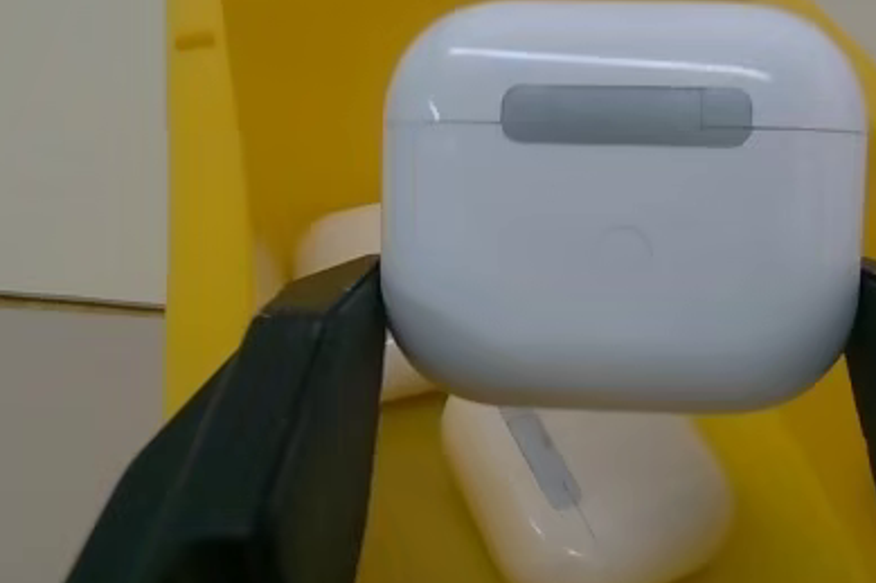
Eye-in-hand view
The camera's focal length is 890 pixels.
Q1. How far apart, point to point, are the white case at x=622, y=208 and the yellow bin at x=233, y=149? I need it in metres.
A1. about 0.078m

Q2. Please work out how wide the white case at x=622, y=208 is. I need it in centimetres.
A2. about 5.0cm

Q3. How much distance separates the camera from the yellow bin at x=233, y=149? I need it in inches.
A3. about 5.6in

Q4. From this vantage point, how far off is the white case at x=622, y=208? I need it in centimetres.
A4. about 9.0cm

